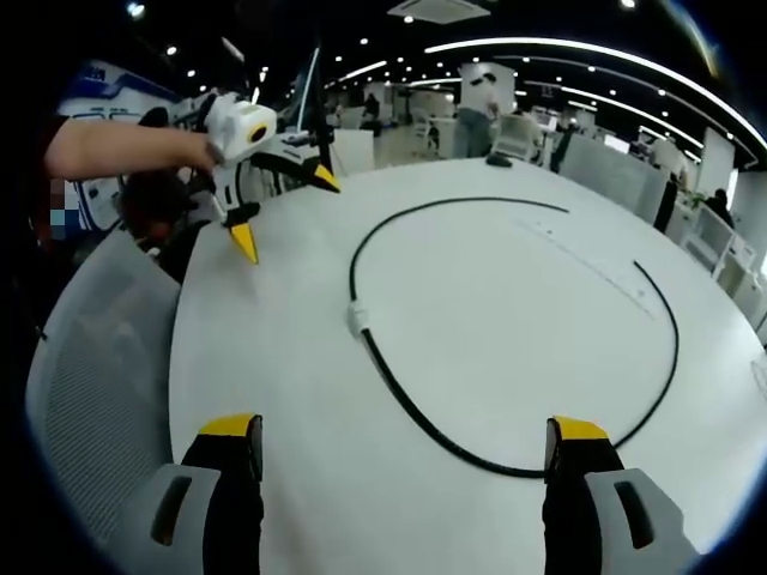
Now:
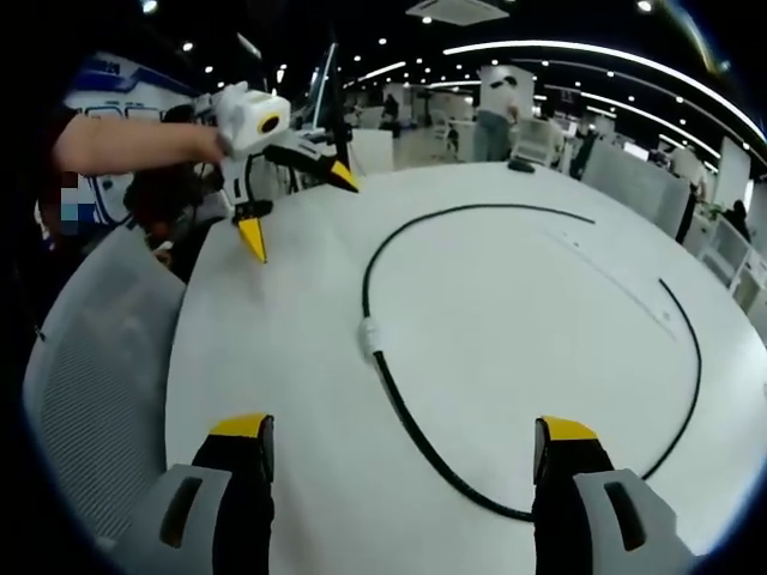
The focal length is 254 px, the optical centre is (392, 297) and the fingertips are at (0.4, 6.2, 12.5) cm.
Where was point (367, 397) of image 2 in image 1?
[358, 374]
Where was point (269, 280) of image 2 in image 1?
[260, 279]
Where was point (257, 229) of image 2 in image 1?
[248, 233]
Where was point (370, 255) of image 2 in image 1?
[355, 249]
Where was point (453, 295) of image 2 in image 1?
[434, 280]
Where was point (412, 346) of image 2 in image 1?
[400, 330]
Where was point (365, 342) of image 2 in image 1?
[353, 321]
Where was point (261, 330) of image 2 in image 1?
[254, 327]
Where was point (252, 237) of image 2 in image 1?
[243, 241]
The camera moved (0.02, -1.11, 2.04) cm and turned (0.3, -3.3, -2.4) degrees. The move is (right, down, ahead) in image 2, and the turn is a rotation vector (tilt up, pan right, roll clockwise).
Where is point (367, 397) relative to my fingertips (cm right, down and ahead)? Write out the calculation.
Match in image 1: (358, 374)
Lens distortion: too large to triangulate
Depth ≈ 18.2 cm
Right of the camera ≈ -1.9 cm
Down from the camera ≈ 7.6 cm
Offset = (right, down, depth) - fingertips = (-1.9, 7.6, 18.2) - (0.4, 6.2, 12.5) = (-2.3, 1.4, 5.7) cm
Would the fingertips close on that exact spot? no
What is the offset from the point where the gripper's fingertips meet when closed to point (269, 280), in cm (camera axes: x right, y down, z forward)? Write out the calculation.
Match in image 1: (260, 279)
Lens distortion: too large to triangulate
Depth ≈ 30.1 cm
Right of the camera ≈ -16.0 cm
Down from the camera ≈ -2.1 cm
Offset = (right, down, depth) - fingertips = (-16.0, -2.1, 30.1) - (0.4, 6.2, 12.5) = (-16.4, -8.3, 17.6) cm
Would the fingertips close on that exact spot? no
